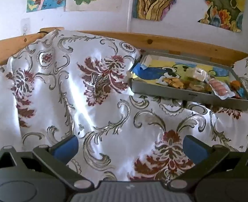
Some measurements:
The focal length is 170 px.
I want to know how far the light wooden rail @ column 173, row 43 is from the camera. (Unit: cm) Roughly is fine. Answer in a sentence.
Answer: From the viewpoint of this photo, the light wooden rail @ column 173, row 43 is 60 cm away.
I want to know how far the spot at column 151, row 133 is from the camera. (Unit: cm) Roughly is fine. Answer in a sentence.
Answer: From the viewpoint of this photo, the spot at column 151, row 133 is 34 cm away.
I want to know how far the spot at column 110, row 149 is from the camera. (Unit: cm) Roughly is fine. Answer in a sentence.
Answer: From the viewpoint of this photo, the spot at column 110, row 149 is 31 cm away.
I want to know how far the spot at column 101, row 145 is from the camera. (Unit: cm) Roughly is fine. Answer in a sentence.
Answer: From the viewpoint of this photo, the spot at column 101, row 145 is 32 cm away.
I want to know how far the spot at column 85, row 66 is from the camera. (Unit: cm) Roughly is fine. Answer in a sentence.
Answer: From the viewpoint of this photo, the spot at column 85, row 66 is 43 cm away.
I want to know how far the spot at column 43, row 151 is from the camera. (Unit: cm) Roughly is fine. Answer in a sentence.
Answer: From the viewpoint of this photo, the spot at column 43, row 151 is 9 cm away.
